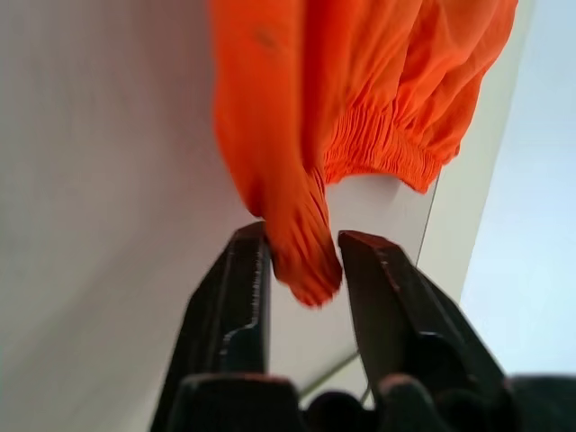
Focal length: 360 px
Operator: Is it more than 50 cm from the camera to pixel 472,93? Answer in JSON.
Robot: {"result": false}
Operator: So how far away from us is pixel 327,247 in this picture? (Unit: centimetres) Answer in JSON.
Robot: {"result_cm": 9.0}
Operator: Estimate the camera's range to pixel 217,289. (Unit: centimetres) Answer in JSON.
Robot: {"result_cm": 6.7}
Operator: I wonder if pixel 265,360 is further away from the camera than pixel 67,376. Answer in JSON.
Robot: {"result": false}
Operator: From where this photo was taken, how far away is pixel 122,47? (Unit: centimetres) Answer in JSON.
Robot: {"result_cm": 9.9}
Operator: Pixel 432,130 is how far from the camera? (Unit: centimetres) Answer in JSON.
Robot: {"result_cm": 20.5}
